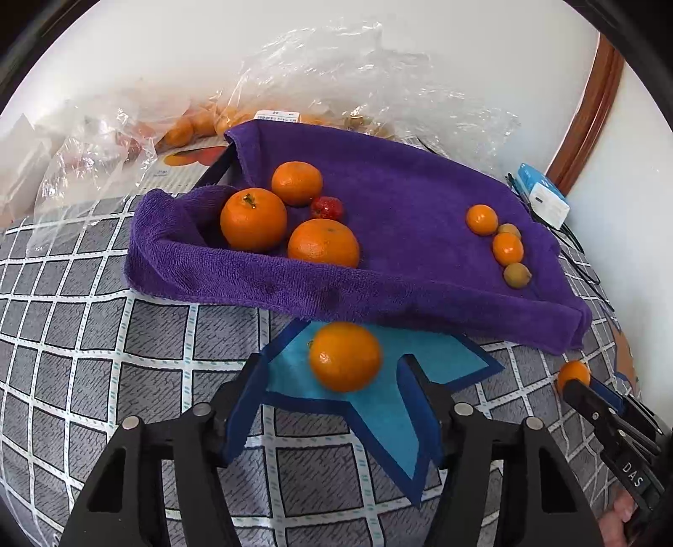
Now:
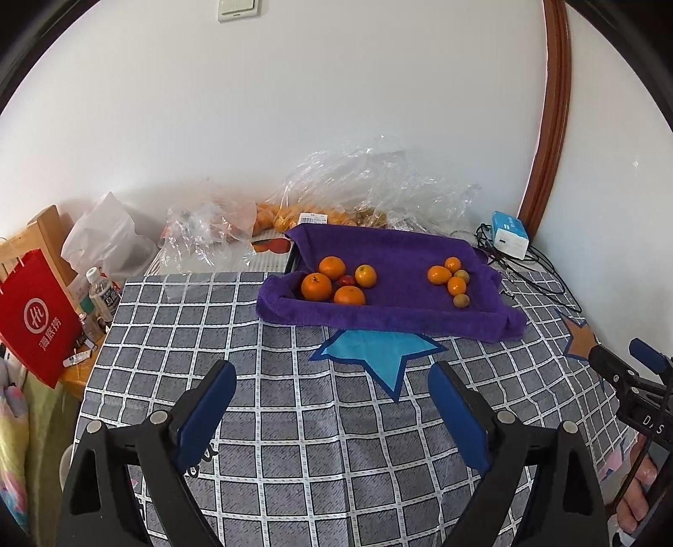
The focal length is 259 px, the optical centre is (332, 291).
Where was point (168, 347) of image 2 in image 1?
[17, 339]
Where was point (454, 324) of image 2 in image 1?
[522, 322]
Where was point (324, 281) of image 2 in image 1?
[269, 205]
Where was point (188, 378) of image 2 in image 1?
[30, 403]
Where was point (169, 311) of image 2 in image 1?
[31, 271]
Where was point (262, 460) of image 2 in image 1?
out of view
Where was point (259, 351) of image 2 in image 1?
[116, 365]
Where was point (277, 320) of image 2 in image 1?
[163, 290]
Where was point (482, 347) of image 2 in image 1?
[545, 363]
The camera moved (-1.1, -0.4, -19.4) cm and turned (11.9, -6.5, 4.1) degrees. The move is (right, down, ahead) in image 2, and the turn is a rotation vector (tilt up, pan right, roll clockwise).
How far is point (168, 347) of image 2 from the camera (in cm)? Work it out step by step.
Same point in image 1: (17, 339)
Lens distortion: too large to triangulate
Depth ≈ 28.3 cm
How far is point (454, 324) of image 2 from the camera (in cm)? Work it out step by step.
Same point in image 1: (522, 322)
Lens distortion: too large to triangulate
Depth ≈ 31.8 cm
